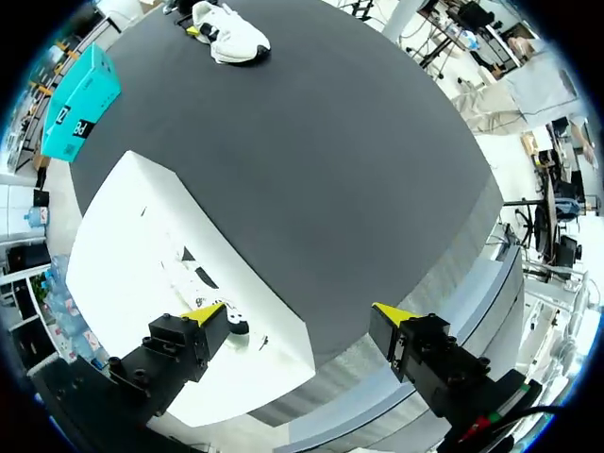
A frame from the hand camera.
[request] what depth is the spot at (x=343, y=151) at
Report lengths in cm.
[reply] The depth is 33.4 centimetres.
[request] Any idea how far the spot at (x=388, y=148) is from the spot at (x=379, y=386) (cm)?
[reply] They're about 58.3 centimetres apart.
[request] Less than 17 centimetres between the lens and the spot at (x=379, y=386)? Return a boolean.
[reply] False
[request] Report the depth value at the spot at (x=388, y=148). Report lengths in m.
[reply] 0.342 metres from the camera.
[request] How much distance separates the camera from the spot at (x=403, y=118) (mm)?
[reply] It's about 342 millimetres away.
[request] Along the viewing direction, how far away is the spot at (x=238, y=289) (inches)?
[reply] 8.6 inches.
